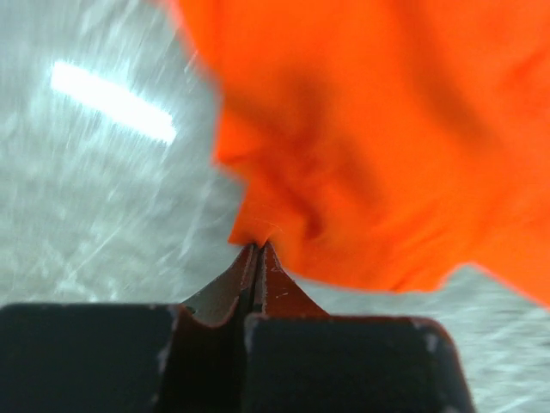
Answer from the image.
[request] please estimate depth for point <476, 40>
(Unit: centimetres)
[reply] 14.4
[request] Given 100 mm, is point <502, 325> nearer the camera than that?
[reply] No
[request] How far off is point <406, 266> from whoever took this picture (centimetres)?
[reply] 20.0
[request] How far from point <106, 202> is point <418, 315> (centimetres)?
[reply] 20.9
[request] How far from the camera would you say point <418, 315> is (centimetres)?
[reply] 23.1
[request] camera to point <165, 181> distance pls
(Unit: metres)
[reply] 0.162
